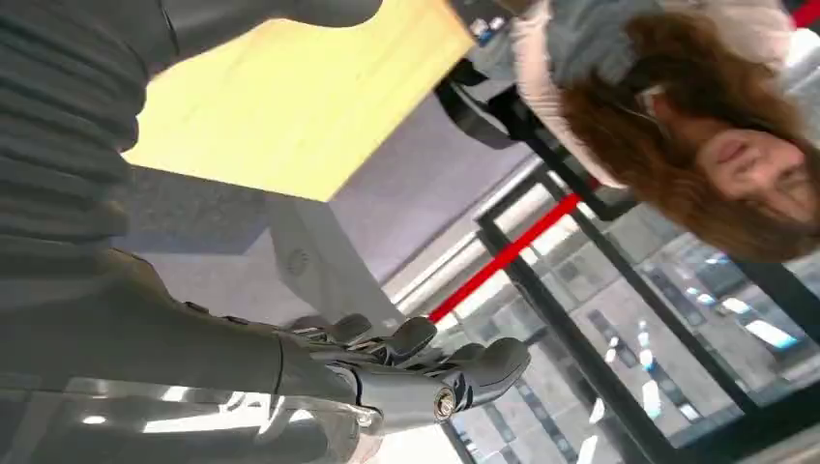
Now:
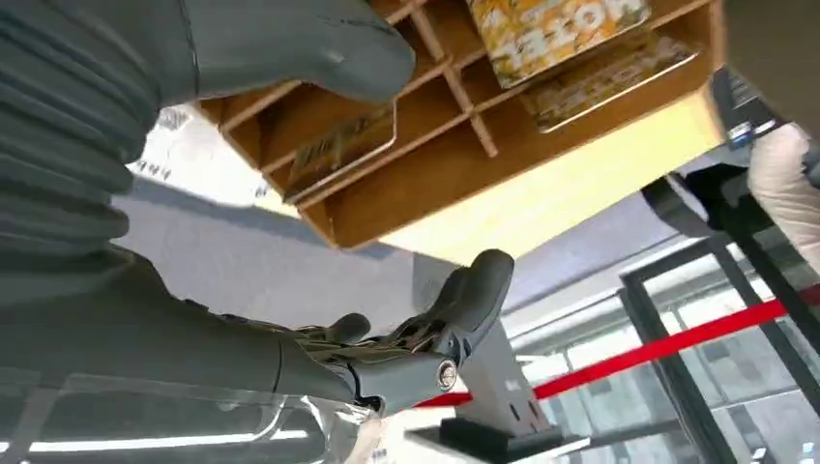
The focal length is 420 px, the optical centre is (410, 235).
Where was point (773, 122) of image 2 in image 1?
[501, 16]
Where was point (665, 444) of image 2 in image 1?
[541, 350]
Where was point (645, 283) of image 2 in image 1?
[497, 221]
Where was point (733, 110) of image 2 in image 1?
[466, 6]
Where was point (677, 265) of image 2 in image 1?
[518, 197]
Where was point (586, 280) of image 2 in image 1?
[448, 231]
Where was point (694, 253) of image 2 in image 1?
[528, 185]
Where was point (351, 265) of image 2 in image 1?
[212, 267]
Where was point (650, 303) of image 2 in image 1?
[507, 240]
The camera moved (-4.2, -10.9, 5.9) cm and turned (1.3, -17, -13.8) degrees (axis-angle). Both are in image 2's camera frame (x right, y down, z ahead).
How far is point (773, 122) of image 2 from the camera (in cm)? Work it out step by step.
In image 1: (501, 16)
Lens distortion: small
Without the rotation = (501, 16) rotated by (-1.3, 17, 13.8) degrees = (700, 46)
Disparity in y = 46 - 122 = -76 px
Pixels from centre = 46 - 235 = -189 px
Depth = (focal length · move down - pixels from centre · move ahead) / disparity = (420 · (-10.9) - (-189) · 5.9) / (-76) = (-4578 - (-1115.1)) / (-76) = -3462.9 / (-76) = 45.6 cm
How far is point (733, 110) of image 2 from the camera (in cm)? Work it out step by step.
In image 1: (466, 6)
Lens distortion: small
Without the rotation = (466, 6) rotated by (-1.3, 17, 13.8) degrees = (659, 31)
Disparity in y = 31 - 110 = -79 px
Pixels from centre = 31 - 235 = -204 px
Depth = (focal length · move down - pixels from centre · move ahead) / disparity = (420 · (-10.9) - (-204) · 5.9) / (-79) = (-4578 - (-1203.6)) / (-79) = -3374.4 / (-79) = 42.7 cm
